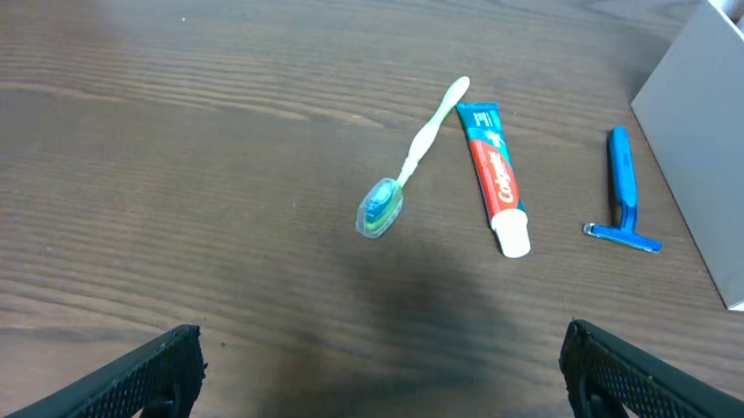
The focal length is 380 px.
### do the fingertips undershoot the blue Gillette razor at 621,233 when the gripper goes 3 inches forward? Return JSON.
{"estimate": true}

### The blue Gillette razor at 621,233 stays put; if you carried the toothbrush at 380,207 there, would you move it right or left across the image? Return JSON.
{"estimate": "right"}

